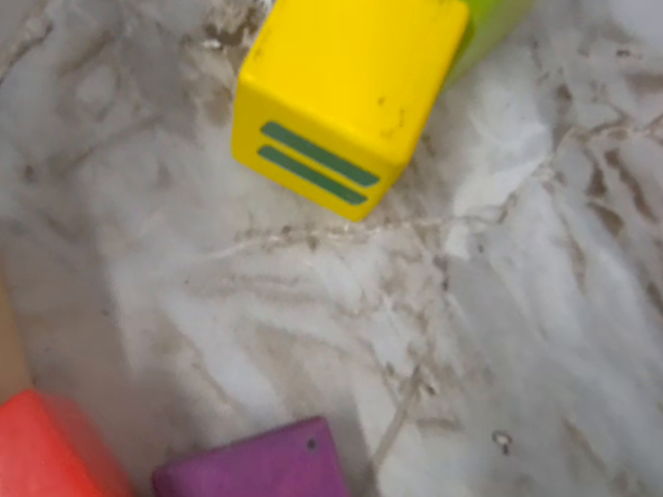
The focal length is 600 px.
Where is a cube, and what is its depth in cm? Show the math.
Pixel: (340, 77)
Endpoints: (259, 33), (426, 120)
Apparent size = sqrt((426 - 259)^2 + (120 - 33)^2) = 188 px
Actual size ≈ 2.8 cm
Distance from the camera = focal length * actual size / apparent size = 600 * 2.8 / 188 = 8.9 cm
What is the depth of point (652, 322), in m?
0.120
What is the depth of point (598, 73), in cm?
12.9
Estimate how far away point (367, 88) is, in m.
0.091
